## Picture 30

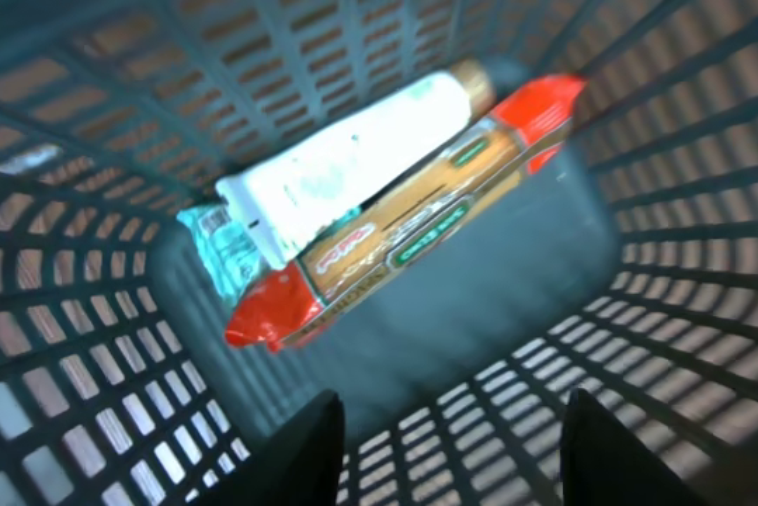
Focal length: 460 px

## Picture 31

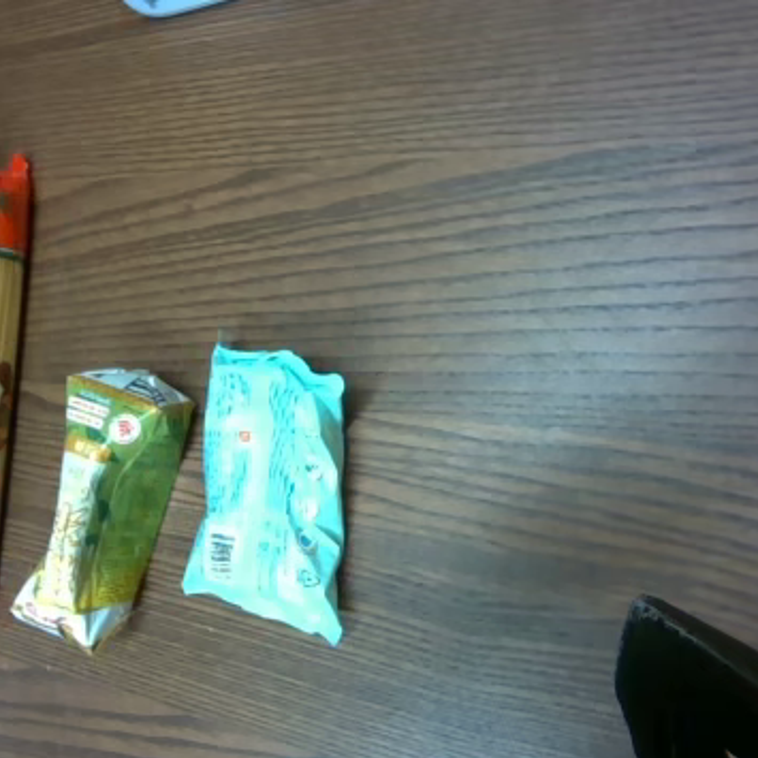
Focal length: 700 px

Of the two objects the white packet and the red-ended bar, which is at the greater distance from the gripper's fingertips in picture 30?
the white packet
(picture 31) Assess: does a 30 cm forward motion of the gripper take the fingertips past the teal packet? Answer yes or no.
yes
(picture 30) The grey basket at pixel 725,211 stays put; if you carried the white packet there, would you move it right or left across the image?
right
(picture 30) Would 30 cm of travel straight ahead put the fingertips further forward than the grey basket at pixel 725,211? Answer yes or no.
yes
